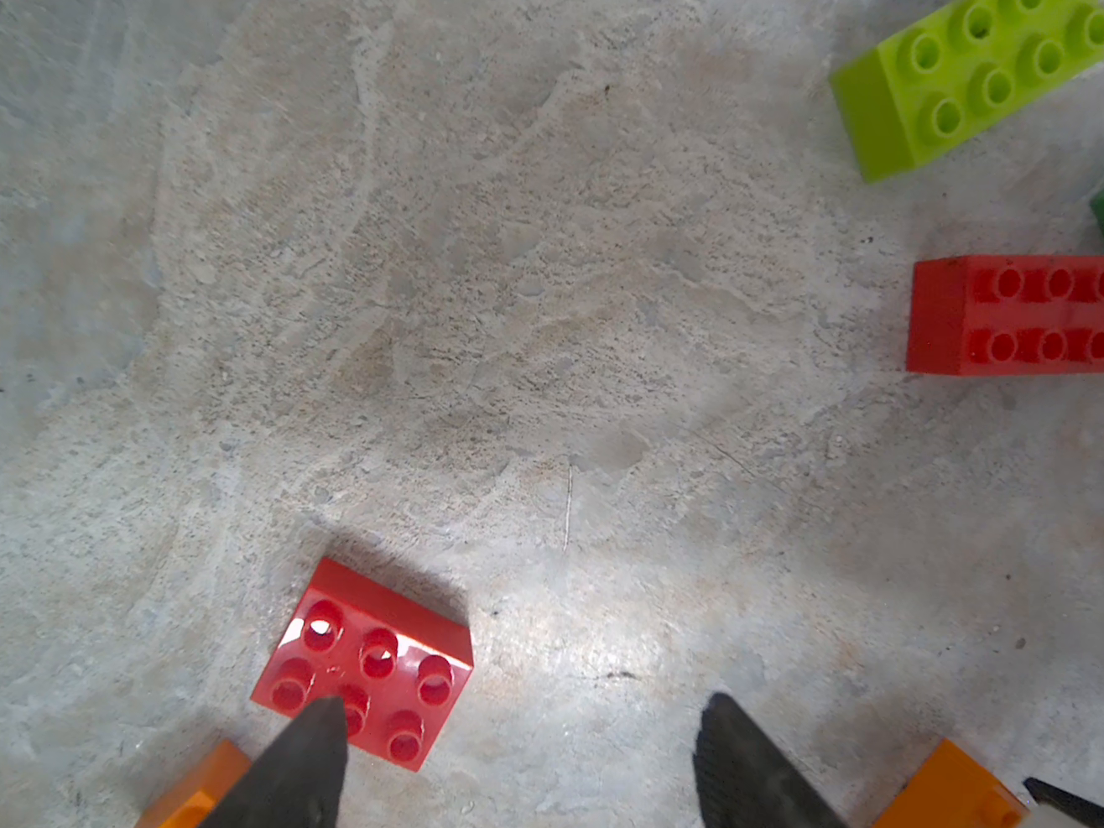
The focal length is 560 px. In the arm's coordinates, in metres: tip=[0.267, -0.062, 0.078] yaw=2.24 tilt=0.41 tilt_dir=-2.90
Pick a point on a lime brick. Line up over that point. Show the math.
Lime brick: at (1028, 29)
Where the gripper would land: (482, 558)
Offset right in the image: about 0.141 m
Offset up in the image: about 0.133 m
Image right, in the arm's axes = (cos(yaw), sin(yaw)) = (cos(2.24), sin(2.24)) = (-0.620, 0.784)
Image up, in the arm's axes = (-sin(yaw), cos(yaw)) = (-0.784, -0.620)
Move = offset right * image right + offset up * image up = 0.141 * (-0.620, 0.784) + 0.133 * (-0.784, -0.620) = (-0.192, 0.028) m
Goal = tip + move = (0.267, -0.062) + (-0.192, 0.028) = (0.075, -0.034) m
Distance to move = sqrt((-0.192)^2 + 0.028^2) = 0.194 m
Lined up already (within 0.02 m)? 0.194 >= 0.02, so no
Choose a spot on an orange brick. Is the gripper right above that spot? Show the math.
Orange brick: at (955, 813)
Where the gripper would land: (482, 558)
Offset right in the image: about 0.149 m
Offset up in the image: about -0.082 m
Image right, in the arm's axes = (cos(yaw), sin(yaw)) = (cos(2.24), sin(2.24)) = (-0.620, 0.784)
Image up, in the arm's axes = (-sin(yaw), cos(yaw)) = (-0.784, -0.620)
Move = offset right * image right + offset up * image up = 0.149 * (-0.620, 0.784) + (-0.082) * (-0.784, -0.620) = (-0.028, 0.168) m
Goal = tip + move = (0.267, -0.062) + (-0.028, 0.168) = (0.239, 0.106) m
Distance to move = sqrt((-0.028)^2 + 0.168^2) = 0.170 m
Lined up (within 0.02 m)? 0.170 >= 0.02, so no
